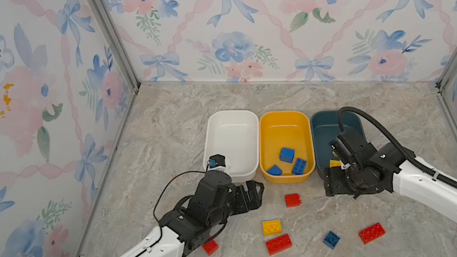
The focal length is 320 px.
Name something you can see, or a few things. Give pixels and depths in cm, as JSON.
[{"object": "yellow plastic container", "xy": [294, 130], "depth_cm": 108.1}, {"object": "blue lego brick", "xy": [300, 165], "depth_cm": 98.6}, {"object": "white plastic container", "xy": [234, 134], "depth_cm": 109.3}, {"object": "dark teal plastic container", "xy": [327, 125], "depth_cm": 109.4}, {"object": "blue lego brick", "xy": [287, 155], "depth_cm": 101.2}, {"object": "yellow lego brick", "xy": [273, 227], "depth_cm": 88.4}]
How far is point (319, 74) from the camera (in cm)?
125.2
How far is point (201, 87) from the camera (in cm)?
122.0
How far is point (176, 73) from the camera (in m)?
1.232
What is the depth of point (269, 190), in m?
0.954
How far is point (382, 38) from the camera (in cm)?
112.1
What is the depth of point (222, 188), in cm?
64.6
